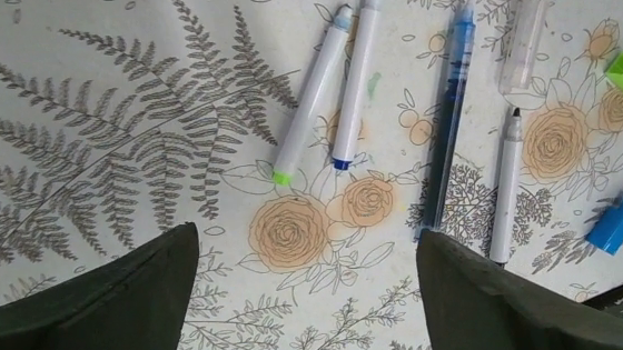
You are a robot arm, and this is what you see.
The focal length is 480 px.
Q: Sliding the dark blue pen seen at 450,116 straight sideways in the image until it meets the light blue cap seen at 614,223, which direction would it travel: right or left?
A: right
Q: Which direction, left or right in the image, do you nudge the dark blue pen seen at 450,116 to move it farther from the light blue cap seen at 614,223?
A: left
